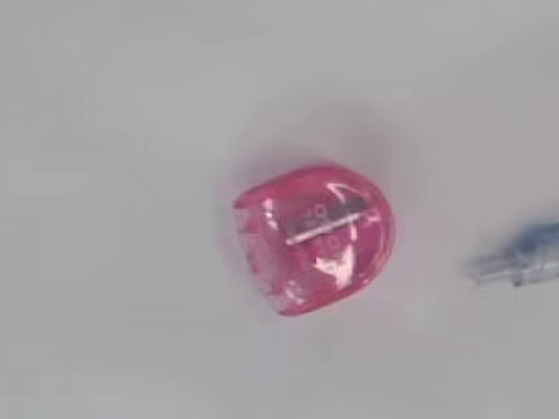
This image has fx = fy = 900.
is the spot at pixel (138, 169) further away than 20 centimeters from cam Yes.
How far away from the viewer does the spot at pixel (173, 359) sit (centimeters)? Approx. 25.2 centimeters.
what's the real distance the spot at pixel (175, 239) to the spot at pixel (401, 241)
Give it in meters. Approx. 0.063 meters.
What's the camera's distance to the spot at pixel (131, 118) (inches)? Approx. 9.7 inches.
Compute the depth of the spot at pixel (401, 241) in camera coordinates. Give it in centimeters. Approx. 25.4 centimeters.
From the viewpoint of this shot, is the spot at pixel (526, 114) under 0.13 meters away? No.
